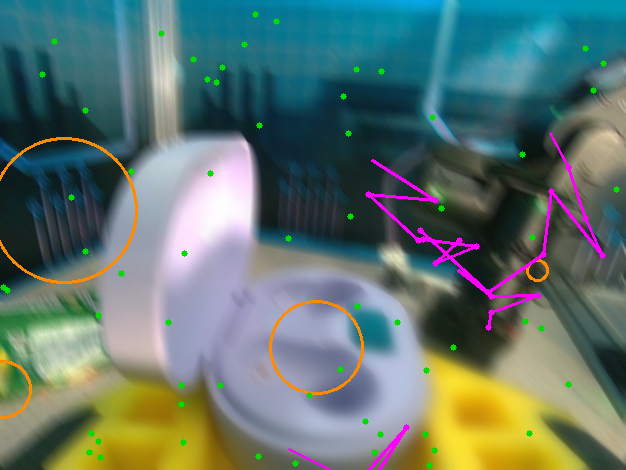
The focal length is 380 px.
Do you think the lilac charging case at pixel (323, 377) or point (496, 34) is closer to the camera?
lilac charging case at pixel (323, 377)
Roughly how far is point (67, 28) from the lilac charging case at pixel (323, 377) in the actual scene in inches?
26.4
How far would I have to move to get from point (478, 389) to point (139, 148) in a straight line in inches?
30.4
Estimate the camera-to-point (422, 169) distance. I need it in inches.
12.8
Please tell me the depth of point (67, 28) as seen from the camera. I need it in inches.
21.3
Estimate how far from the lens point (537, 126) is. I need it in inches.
12.1
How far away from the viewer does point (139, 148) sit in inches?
28.4
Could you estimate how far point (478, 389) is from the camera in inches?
2.7
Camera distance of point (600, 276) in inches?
25.2
